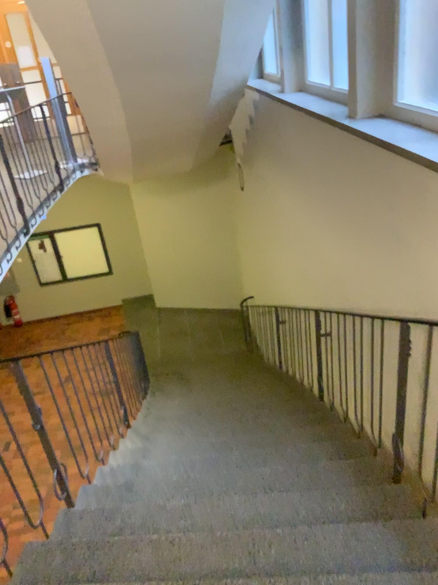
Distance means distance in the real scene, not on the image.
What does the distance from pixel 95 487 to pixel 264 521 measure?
102cm

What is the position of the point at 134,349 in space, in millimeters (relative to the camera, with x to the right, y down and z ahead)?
(-836, 636, 4895)

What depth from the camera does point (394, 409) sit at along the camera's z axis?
2.56m

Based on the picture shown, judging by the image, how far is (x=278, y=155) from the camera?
422cm

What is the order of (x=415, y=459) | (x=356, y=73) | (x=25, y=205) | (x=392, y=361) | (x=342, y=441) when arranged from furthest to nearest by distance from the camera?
(x=25, y=205)
(x=342, y=441)
(x=356, y=73)
(x=392, y=361)
(x=415, y=459)

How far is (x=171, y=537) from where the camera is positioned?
1919 millimetres

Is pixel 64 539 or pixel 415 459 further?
pixel 415 459

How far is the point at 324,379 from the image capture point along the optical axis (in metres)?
3.94

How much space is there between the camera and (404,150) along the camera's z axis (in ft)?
7.15

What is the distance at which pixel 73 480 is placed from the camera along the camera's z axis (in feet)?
8.27

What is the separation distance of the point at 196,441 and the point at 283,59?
11.1 ft

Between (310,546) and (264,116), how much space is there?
3.62 metres

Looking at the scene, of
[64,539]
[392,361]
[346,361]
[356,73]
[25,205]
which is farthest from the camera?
[25,205]

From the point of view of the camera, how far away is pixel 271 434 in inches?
131

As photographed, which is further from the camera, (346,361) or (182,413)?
(182,413)

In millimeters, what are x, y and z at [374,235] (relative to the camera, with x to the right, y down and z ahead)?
(858, -278, 2684)

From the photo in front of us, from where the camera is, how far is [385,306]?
2709 millimetres

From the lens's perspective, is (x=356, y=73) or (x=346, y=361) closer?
(x=356, y=73)

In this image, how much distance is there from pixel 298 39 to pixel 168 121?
1.33m

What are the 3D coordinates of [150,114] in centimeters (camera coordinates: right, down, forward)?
(-59, -150, 426)

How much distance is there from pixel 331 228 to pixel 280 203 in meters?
1.19

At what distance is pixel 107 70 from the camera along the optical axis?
344 cm

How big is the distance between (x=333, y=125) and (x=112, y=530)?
249 centimetres
